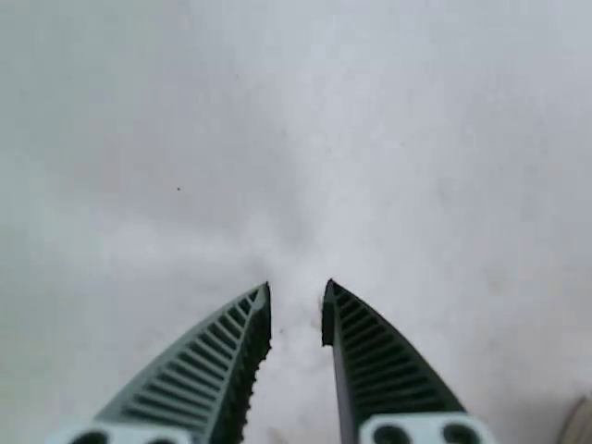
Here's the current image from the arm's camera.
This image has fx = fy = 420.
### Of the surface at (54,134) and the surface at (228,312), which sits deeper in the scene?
That's the surface at (54,134).

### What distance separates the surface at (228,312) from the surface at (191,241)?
Estimated: 0.053 metres.

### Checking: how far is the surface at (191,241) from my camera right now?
Looks like 0.157 metres.

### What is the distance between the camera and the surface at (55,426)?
I'd say 0.175 metres.

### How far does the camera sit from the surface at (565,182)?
That's 0.158 metres.

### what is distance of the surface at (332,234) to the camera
Estimated at 0.159 metres.

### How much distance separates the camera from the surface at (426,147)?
Its depth is about 0.152 metres.

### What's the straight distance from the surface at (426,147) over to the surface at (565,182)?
Approximately 0.056 metres.

